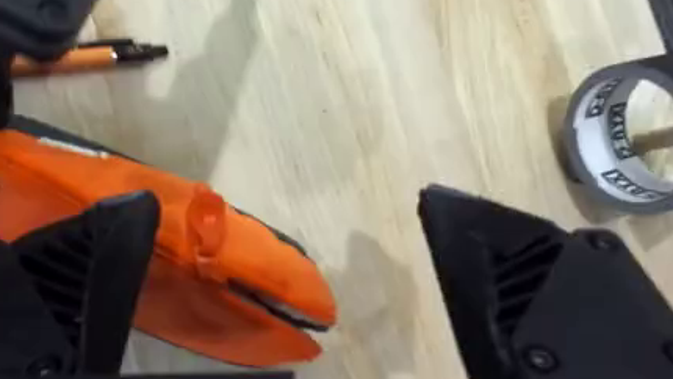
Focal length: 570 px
When you look at this picture and think about how far things are from the camera, which would you say is nearer, the spot at [633, 8] or the spot at [337, 343]?
Answer:
the spot at [337, 343]
For the spot at [661, 108] and the spot at [208, 191], which is farther from the camera?
Answer:
the spot at [661, 108]
depth of the spot at [263, 326]
Answer:
approximately 0.278 metres
The spot at [665, 16] vs the spot at [586, 179]: is the first one farther from the camera?
Answer:
yes
Determine the distance from the spot at [208, 191] to the spot at [586, 179].
Answer:
approximately 0.258 metres
